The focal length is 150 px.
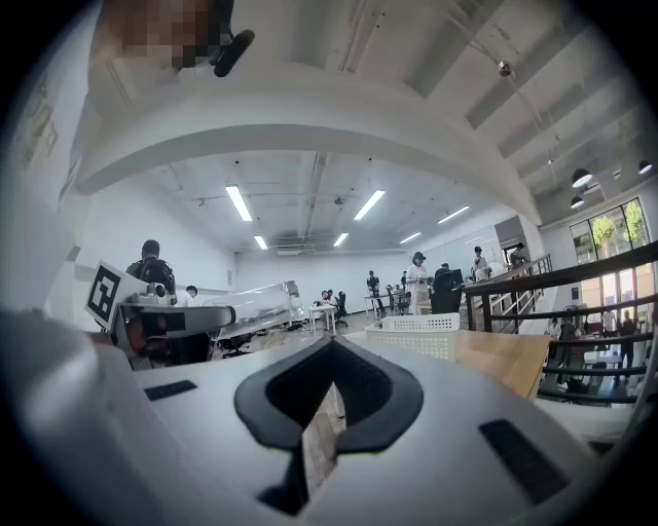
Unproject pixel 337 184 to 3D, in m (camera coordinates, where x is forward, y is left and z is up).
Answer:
(3.468, -0.088, 1.798)

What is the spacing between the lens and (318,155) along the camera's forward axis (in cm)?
230.8

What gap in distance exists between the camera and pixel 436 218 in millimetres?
5345

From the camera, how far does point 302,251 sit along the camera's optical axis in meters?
5.951

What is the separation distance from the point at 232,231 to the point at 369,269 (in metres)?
5.240

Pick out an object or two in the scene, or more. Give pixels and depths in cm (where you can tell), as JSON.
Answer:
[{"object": "basket", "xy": [415, 324], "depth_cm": 65.8}, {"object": "cups", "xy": [257, 306], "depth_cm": 18.6}, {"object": "railing", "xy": [578, 313]}]

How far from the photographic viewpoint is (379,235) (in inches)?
250.75

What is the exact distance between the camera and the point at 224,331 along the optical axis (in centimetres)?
16.6

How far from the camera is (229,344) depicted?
2.287 meters

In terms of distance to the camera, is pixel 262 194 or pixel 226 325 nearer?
pixel 226 325

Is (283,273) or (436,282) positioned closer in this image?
(436,282)

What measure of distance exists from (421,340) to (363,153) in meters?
1.267

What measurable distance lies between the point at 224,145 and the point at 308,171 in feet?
7.061

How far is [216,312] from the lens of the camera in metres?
0.148

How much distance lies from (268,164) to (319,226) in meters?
3.180

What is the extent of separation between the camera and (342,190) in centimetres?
373.4

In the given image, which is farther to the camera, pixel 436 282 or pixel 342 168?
pixel 342 168

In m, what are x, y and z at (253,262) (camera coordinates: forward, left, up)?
(5.800, 3.207, -0.084)
